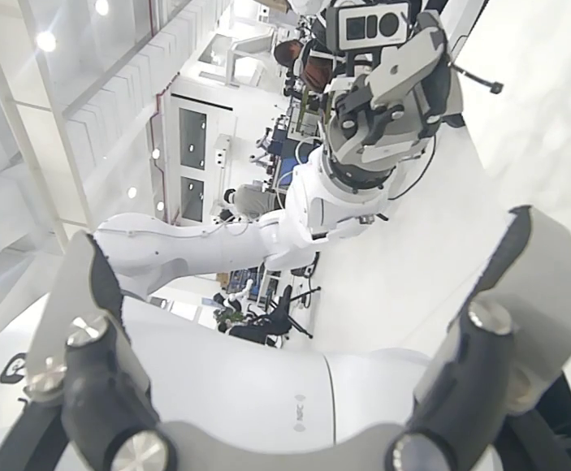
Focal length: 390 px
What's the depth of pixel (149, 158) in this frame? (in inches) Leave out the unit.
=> 240.9
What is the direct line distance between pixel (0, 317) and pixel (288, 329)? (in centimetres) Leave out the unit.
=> 360.4
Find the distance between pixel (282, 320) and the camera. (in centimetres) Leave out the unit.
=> 416.2
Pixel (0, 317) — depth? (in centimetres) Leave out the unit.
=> 459.6
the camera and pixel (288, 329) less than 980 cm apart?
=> yes
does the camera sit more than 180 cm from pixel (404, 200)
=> yes
